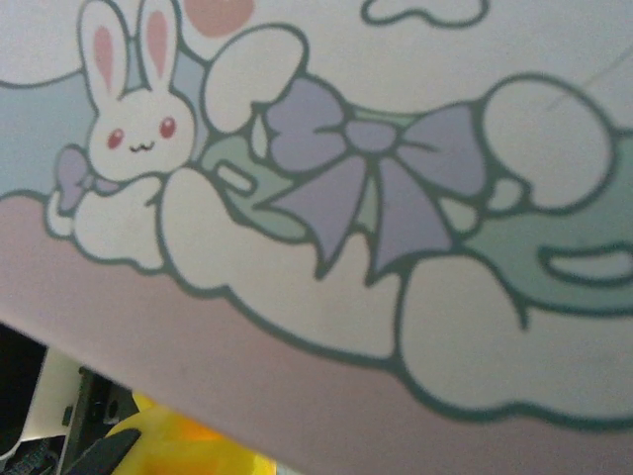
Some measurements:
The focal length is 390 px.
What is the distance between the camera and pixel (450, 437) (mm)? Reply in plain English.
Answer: Pixel (450, 437) sits 78 mm from the camera.
